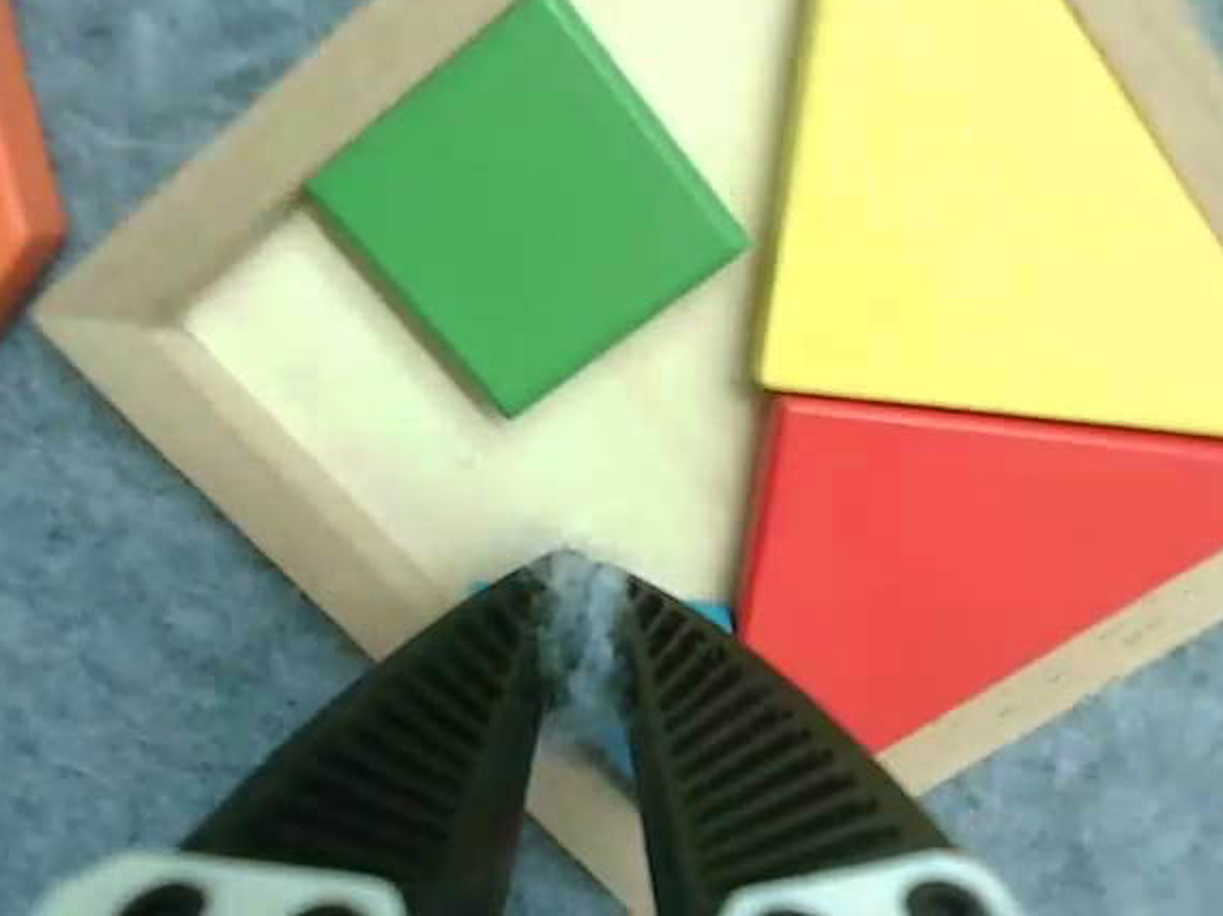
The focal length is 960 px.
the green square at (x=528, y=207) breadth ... 3.4 cm
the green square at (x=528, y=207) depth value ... 10.6 cm
